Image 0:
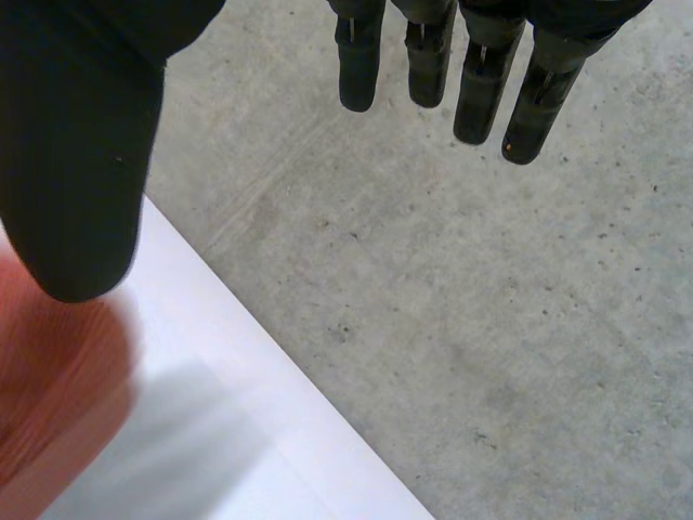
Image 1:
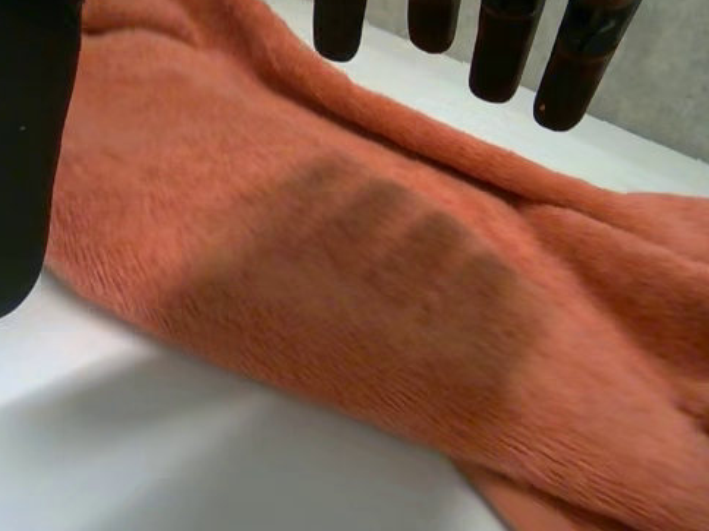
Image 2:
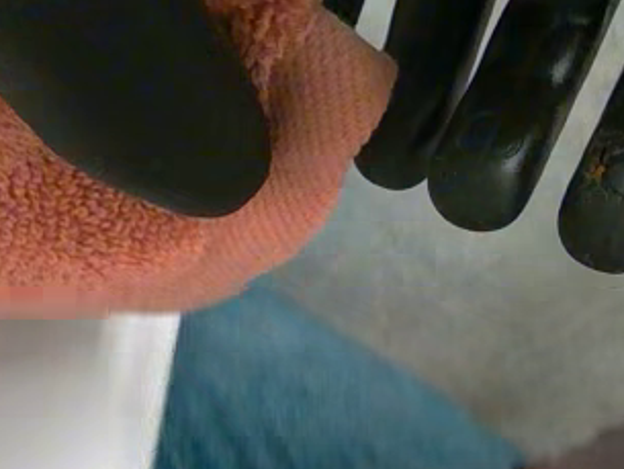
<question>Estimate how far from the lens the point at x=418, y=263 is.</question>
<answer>Around 79.3 centimetres.</answer>
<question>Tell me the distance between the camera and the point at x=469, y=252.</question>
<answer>That's 77.8 centimetres.</answer>
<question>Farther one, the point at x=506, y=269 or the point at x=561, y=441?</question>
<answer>The point at x=561, y=441 is deeper.</answer>
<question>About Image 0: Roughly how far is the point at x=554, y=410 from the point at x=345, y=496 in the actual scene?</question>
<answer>Around 25.6 centimetres, point to point.</answer>
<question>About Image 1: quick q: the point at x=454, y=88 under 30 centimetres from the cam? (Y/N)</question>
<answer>N</answer>
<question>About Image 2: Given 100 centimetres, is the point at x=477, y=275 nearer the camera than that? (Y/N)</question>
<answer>Y</answer>
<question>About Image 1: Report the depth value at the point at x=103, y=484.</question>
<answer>About 14.6 centimetres.</answer>
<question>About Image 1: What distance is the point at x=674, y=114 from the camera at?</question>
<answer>That's 62.8 centimetres.</answer>
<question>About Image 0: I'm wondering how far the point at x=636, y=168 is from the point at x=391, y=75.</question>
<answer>About 30.4 centimetres.</answer>
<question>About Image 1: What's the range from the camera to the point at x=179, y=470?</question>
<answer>I'd estimate 15.5 centimetres.</answer>
